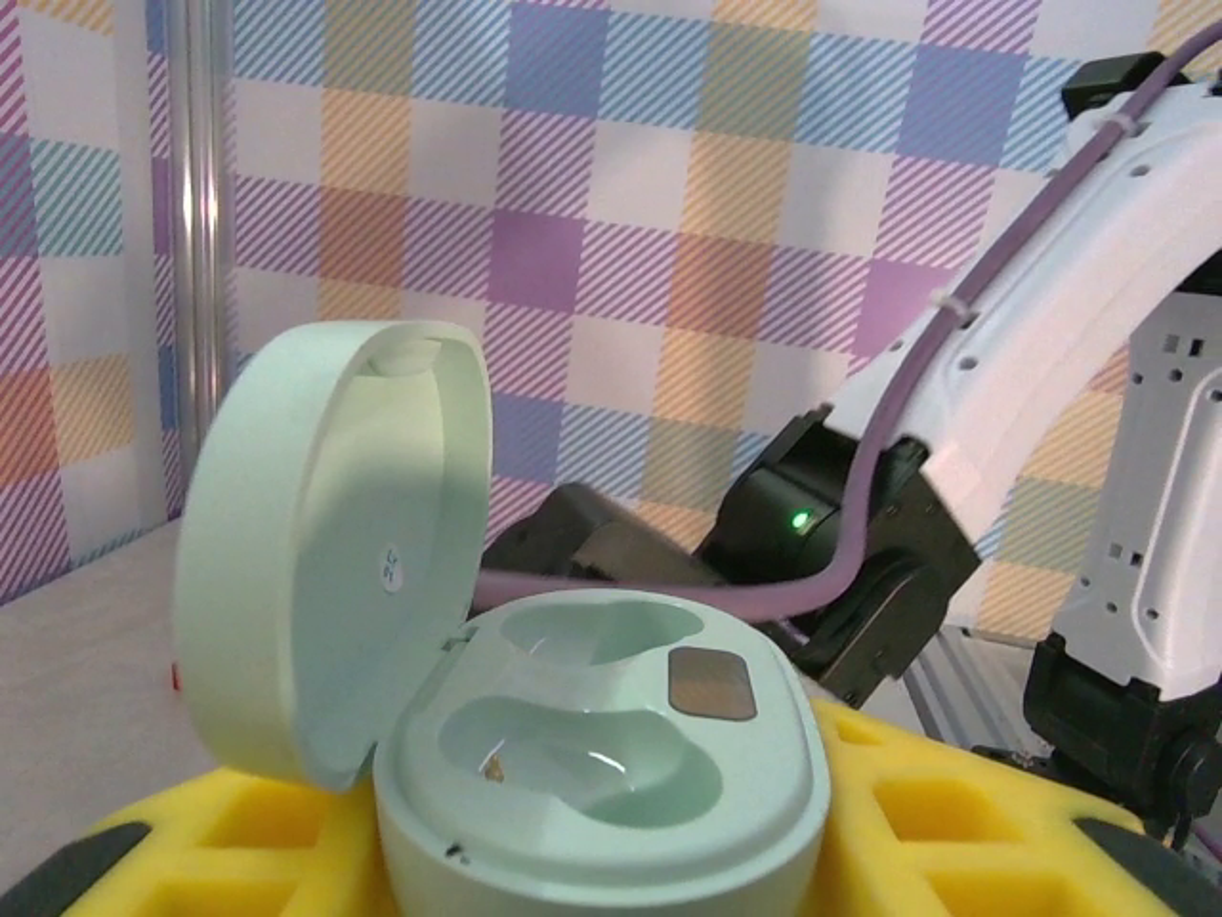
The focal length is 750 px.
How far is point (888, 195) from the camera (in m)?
0.659
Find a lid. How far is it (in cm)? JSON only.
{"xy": [337, 514], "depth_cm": 7.2}
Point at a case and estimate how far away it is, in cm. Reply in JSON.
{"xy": [583, 749], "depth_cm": 7.0}
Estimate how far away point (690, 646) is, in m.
0.085
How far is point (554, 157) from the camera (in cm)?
69.1
